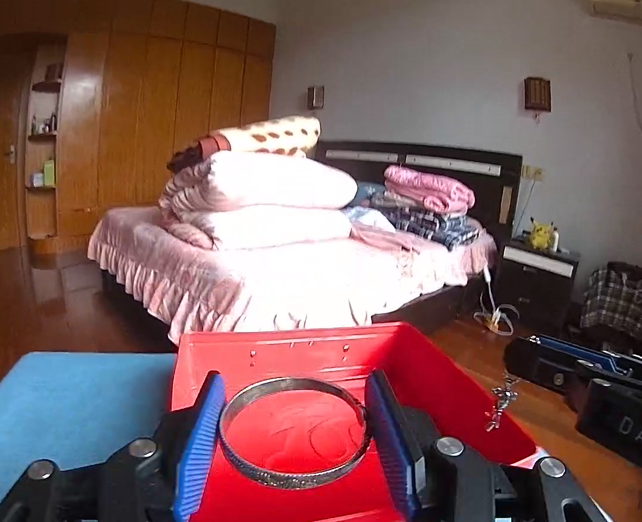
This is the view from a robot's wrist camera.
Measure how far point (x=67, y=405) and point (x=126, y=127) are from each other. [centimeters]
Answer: Roughly 328.6 centimeters.
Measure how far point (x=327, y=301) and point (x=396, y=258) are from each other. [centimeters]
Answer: Roughly 42.4 centimeters.
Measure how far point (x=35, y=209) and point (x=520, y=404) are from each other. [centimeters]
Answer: Roughly 382.8 centimeters.
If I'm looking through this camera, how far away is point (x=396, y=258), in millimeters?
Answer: It's 1396 millimeters away.
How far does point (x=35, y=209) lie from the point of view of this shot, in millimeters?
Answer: Looks like 2557 millimeters.
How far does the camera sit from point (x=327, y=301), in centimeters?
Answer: Depth: 110.5 centimeters.
